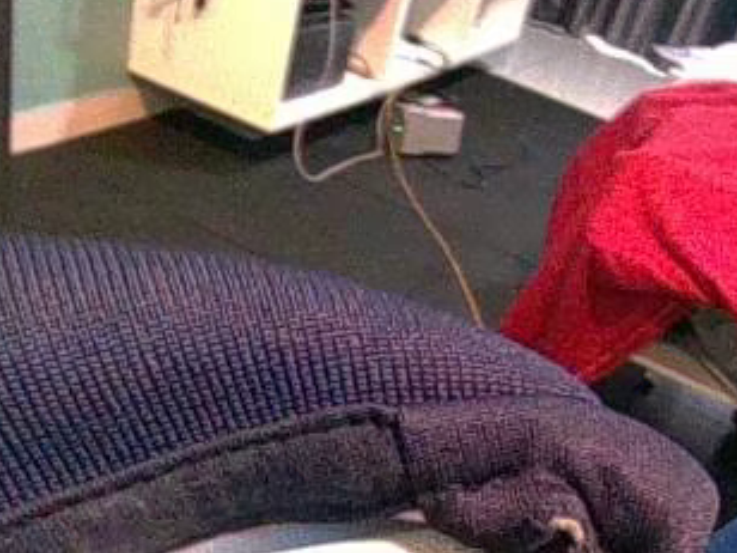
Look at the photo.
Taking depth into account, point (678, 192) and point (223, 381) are 44 inches apart.
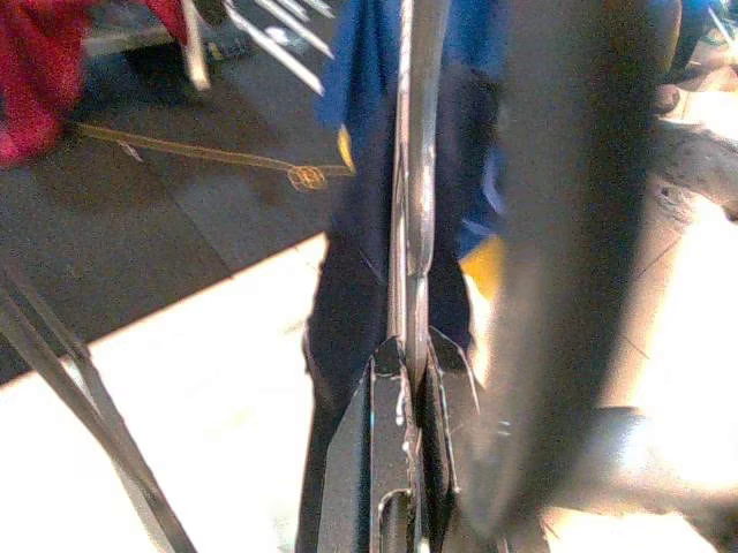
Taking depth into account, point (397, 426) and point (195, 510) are 34 inches apart.
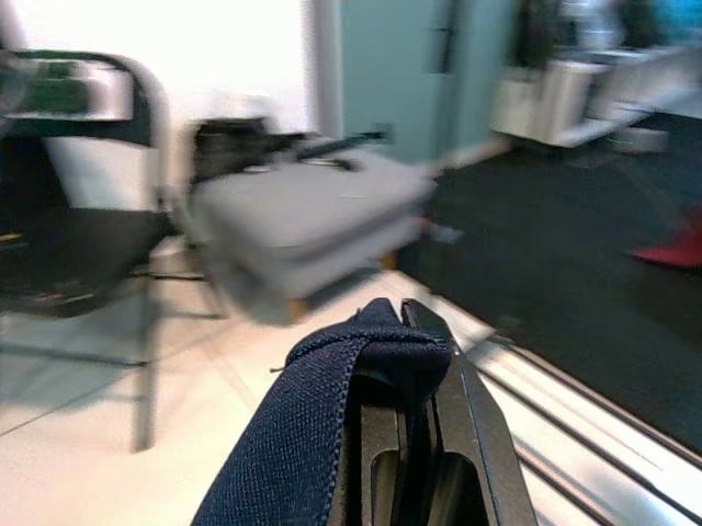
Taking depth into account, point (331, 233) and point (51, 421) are 28 inches apart.
